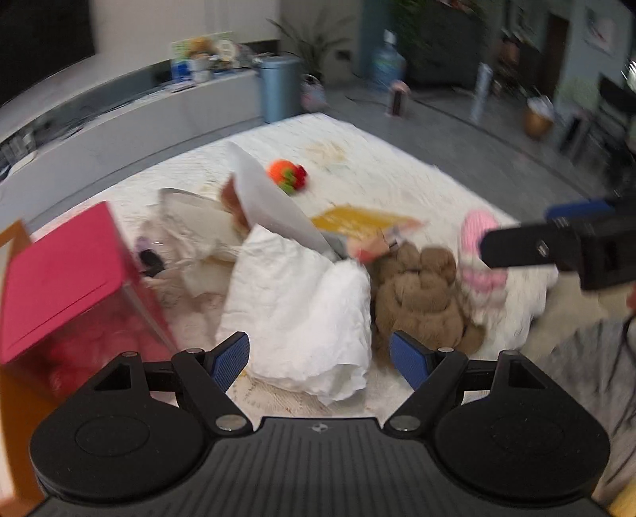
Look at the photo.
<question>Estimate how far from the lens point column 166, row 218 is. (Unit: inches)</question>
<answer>9.0</answer>
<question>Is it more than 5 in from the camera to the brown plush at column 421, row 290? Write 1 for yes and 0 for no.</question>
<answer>1</answer>
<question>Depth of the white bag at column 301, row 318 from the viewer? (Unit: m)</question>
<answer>0.228</answer>
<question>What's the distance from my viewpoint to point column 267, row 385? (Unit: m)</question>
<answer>0.221</answer>
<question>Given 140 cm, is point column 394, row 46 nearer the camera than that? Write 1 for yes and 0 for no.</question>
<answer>0</answer>
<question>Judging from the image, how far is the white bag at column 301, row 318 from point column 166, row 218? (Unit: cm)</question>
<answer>14.3</answer>
